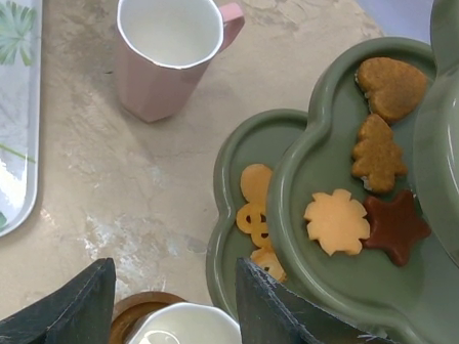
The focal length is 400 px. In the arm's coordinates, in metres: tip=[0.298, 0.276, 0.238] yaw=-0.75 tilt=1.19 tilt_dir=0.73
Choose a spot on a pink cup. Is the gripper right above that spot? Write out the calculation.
Pink cup: pixel (173, 29)
Where the gripper would land: (124, 311)
Offset right in the image ≈ 0.024 m
Offset up in the image ≈ 0.226 m
Image right, in the arm's axes = (cos(yaw), sin(yaw)) = (cos(-0.75), sin(-0.75)) = (0.732, -0.682)
Image up, in the arm's axes = (-sin(yaw), cos(yaw)) = (0.682, 0.732)
Move = offset right × image right + offset up × image up = 0.024 × (0.732, -0.682) + 0.226 × (0.682, 0.732) = (0.172, 0.149) m
Goal = tip + move = (0.298, 0.276) + (0.172, 0.149) = (0.470, 0.425) m
Distance to move = √(0.172² + 0.149²) = 0.228 m
Lined up (within 0.02 m)? 0.228 ≥ 0.02, so no
